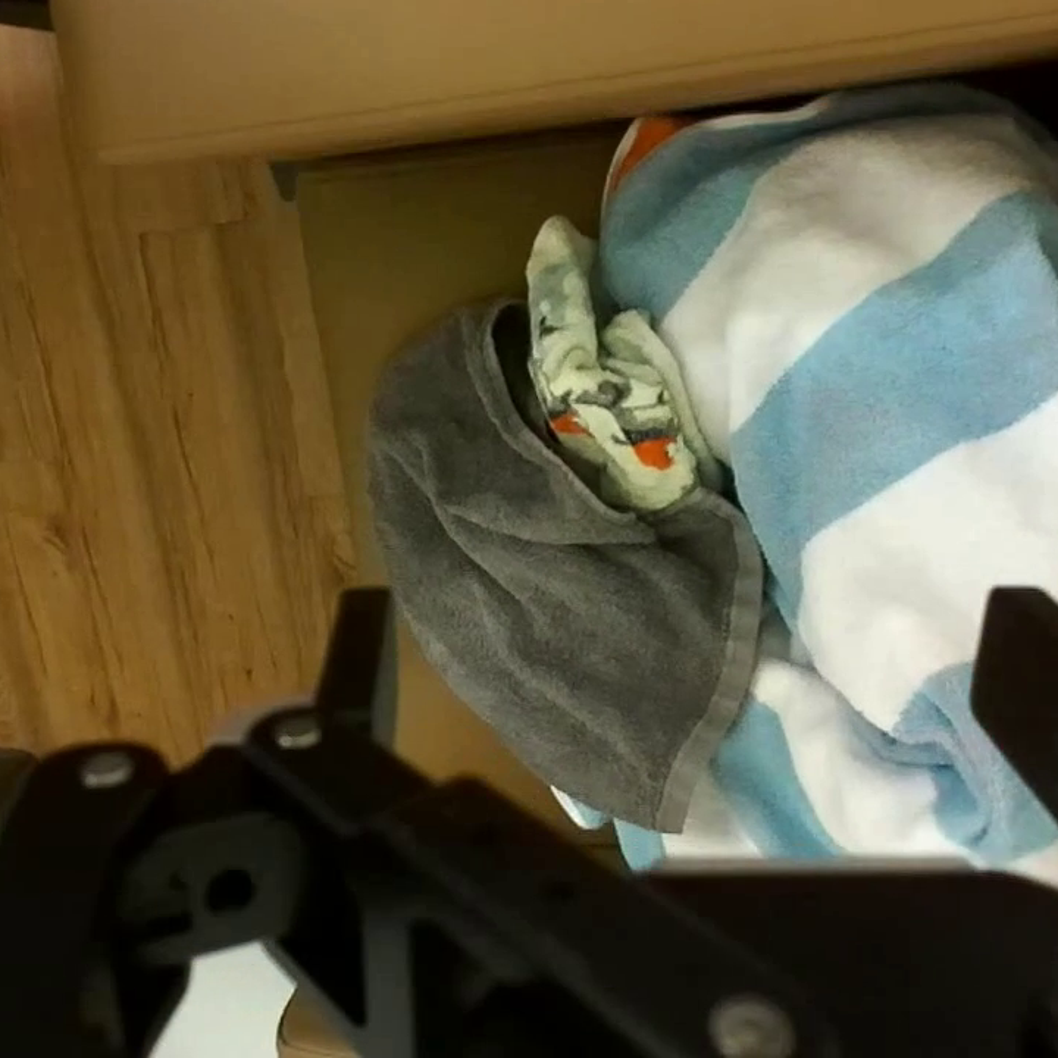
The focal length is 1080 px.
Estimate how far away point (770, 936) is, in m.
0.089
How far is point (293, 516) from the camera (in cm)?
140.5
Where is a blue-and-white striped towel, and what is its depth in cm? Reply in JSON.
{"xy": [842, 247], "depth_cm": 58.3}
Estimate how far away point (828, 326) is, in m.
0.585
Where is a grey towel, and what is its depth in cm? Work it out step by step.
Location: (581, 604)
Endpoints: (377, 394), (727, 728)
Size in the image = √((727 − 377)² + (728 − 394)²) = 484 px
Physical size ≈ 32.3 cm
Depth = focal length × physical size / size in the image = 1080 × 32.3 / 484 = 72.1 cm
